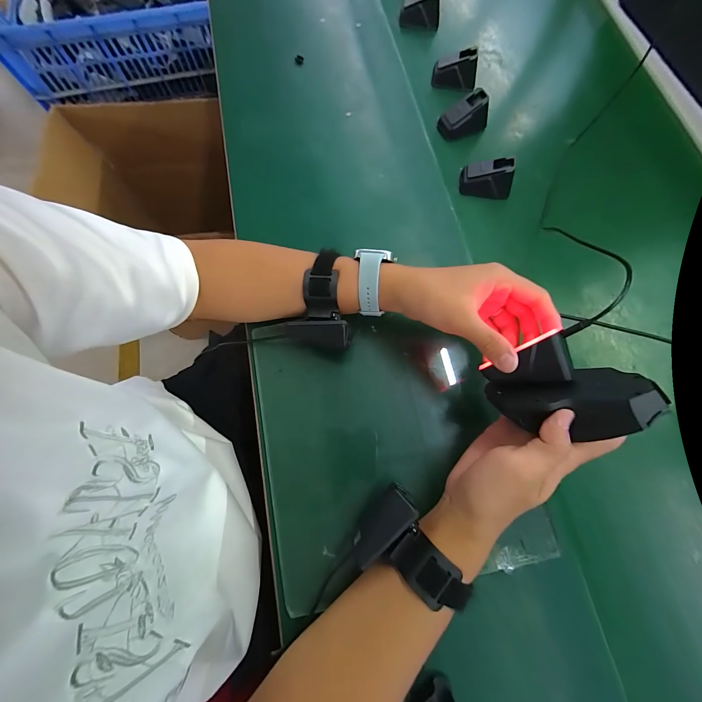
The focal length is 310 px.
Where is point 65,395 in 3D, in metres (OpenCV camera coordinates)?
(-0.194, 0.030, 0.210)

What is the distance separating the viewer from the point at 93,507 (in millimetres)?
239

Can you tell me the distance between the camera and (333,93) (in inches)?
18.95

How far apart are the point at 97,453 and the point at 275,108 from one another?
1.715 feet

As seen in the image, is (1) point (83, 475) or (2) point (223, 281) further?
(2) point (223, 281)

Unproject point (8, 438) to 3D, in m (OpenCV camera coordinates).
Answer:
(-0.202, 0.052, 0.182)

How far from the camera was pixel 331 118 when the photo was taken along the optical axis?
0.47m

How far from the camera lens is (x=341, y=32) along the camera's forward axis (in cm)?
52.3

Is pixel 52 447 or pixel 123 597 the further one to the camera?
pixel 123 597

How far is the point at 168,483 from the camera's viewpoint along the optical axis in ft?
0.96

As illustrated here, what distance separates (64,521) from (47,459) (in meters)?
0.06

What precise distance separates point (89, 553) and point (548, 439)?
358 mm

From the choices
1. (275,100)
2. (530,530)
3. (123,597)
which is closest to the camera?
(123,597)

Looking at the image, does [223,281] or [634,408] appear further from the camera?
[223,281]

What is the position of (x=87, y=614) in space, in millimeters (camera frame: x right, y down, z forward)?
(-175, 175, 205)

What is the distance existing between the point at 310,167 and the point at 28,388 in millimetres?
430

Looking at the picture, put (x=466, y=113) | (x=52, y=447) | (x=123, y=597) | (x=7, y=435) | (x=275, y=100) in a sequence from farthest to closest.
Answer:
(x=275, y=100)
(x=466, y=113)
(x=123, y=597)
(x=52, y=447)
(x=7, y=435)

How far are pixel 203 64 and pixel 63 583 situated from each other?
0.95m

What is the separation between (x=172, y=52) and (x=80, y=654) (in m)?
0.99

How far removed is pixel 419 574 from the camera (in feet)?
0.78

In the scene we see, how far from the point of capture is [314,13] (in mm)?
544

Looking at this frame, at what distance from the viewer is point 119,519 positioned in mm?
263

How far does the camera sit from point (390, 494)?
0.28m
